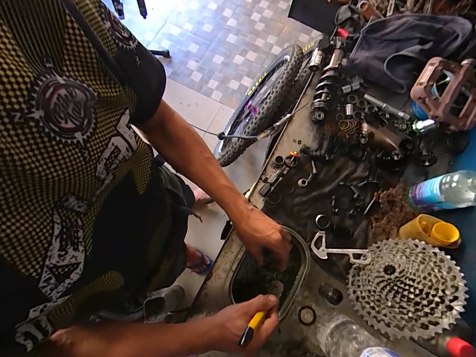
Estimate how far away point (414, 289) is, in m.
0.44
